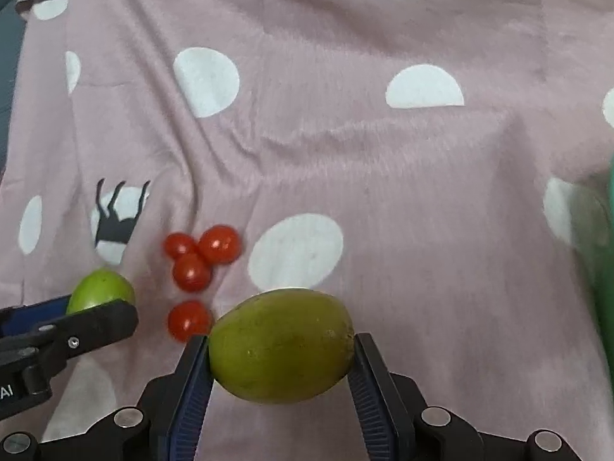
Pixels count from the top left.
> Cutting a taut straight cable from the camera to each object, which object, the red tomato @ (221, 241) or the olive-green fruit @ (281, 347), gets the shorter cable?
The olive-green fruit
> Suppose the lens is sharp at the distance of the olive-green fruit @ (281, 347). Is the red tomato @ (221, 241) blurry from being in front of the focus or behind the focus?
Behind the focus
